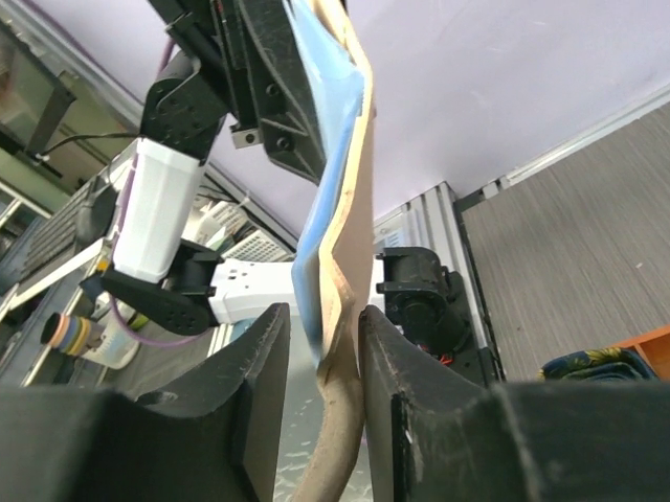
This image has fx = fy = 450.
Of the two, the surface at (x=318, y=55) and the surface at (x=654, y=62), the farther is the surface at (x=654, y=62).
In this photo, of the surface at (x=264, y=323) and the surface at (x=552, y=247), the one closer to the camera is the surface at (x=264, y=323).
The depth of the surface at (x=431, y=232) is 72.5 centimetres.
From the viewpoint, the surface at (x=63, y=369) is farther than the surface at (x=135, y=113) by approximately 287.0 centimetres.
